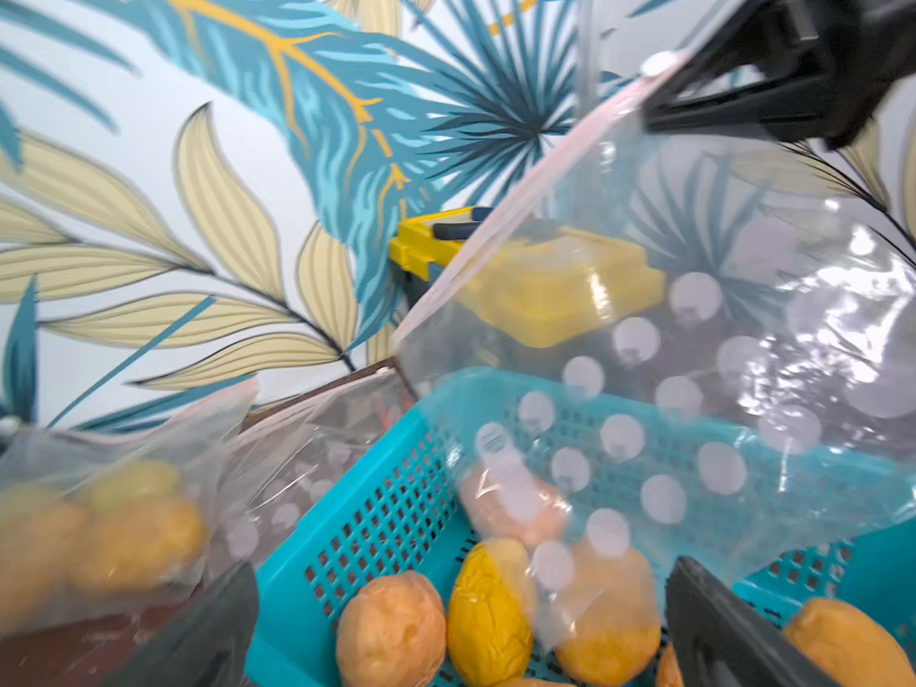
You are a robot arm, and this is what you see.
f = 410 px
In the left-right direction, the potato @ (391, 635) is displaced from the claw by 3.8 cm left.
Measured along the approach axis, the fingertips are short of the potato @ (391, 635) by 7.0 cm.
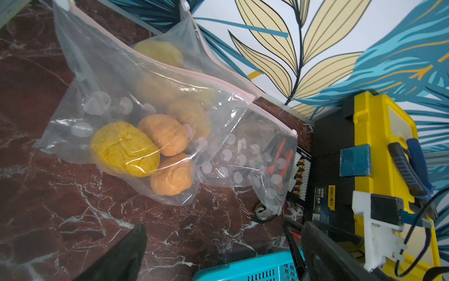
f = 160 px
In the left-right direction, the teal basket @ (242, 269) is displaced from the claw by 2.9 cm right.
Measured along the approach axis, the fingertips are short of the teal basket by 7.1 cm.
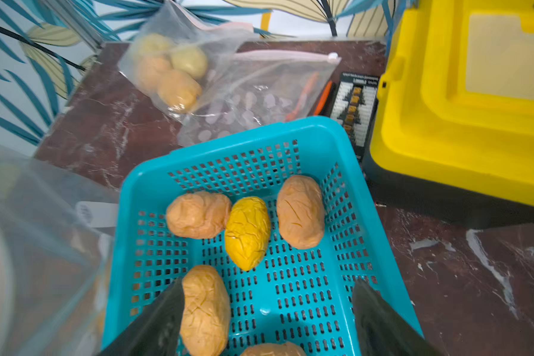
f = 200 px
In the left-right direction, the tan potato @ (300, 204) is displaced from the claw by 3.9 cm right.
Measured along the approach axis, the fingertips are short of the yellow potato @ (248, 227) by 13.3 cm.
